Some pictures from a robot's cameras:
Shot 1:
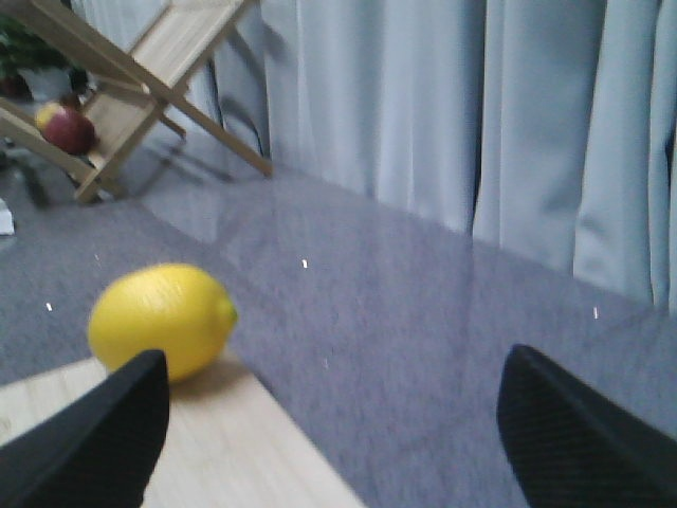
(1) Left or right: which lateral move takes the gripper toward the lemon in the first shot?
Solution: left
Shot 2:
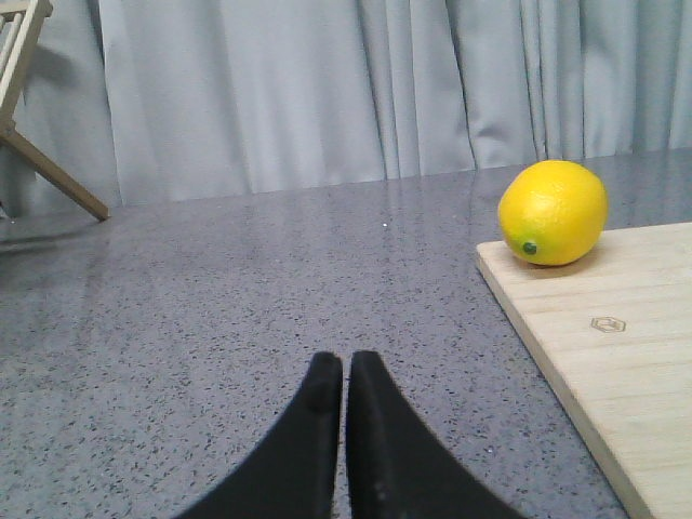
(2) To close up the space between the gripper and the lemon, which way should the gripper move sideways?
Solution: right
